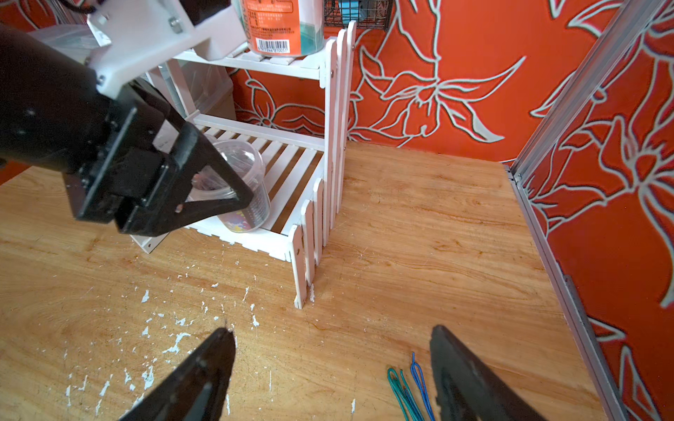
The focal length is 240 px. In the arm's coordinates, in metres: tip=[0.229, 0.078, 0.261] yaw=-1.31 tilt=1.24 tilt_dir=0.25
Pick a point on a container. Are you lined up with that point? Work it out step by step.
Container: pixel (239, 154)
Spot straight below the gripper: (327, 414)
Offset right in the picture ~ -0.088 m
Offset up in the picture ~ 0.161 m
Picture right, in the arm's axes = (cos(yaw), sin(yaw)) = (cos(-1.31), sin(-1.31)) = (0.258, -0.966)
Picture up, in the arm's axes = (-sin(yaw), cos(yaw)) = (0.966, 0.258)
Move = offset right * picture right + offset up * picture up = -0.088 * (0.258, -0.966) + 0.161 * (0.966, 0.258) = (0.133, 0.127) m
Target = tip + move = (0.229, 0.078) + (0.133, 0.127) = (0.362, 0.205) m
Distance to move = sqrt(0.133**2 + 0.127**2) = 0.184 m
Lined up (within 0.02 m)? 0.184 >= 0.02, so no
